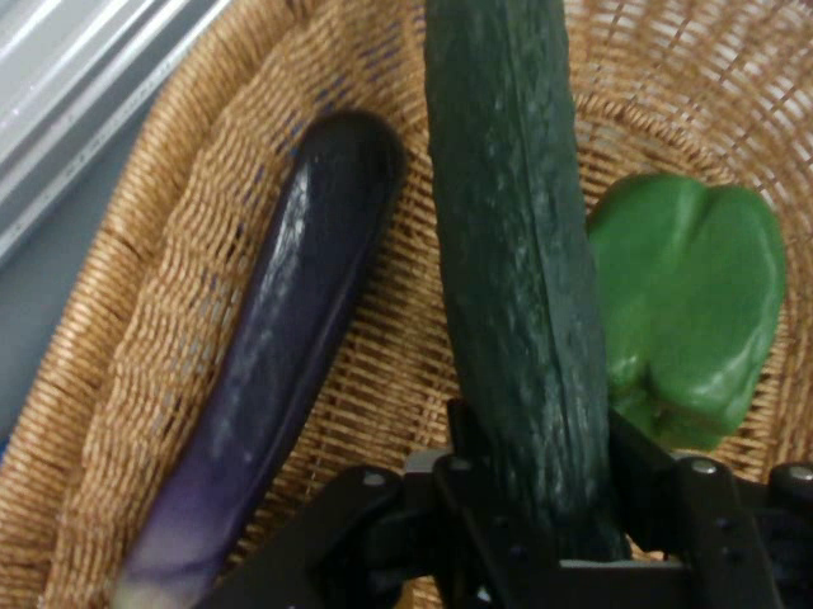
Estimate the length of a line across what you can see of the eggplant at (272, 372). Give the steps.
True size ≈ 3.1 cm
Edges: (227, 354), (318, 392)
Size in pixels = sqrt((318 - 227)^2 + (392 - 354)^2) = 99 px
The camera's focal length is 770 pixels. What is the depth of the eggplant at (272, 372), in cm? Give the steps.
Distance = focal length * true size / size in pixels = 770 * 3.1 / 99 = 24.1 cm
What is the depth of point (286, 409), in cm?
24.1
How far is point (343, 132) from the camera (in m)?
0.254
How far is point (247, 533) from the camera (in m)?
0.260
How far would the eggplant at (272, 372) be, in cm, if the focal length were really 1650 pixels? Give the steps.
Distance = focal length * true size / size in pixels = 1650 * 3.1 / 99 = 51.7 cm
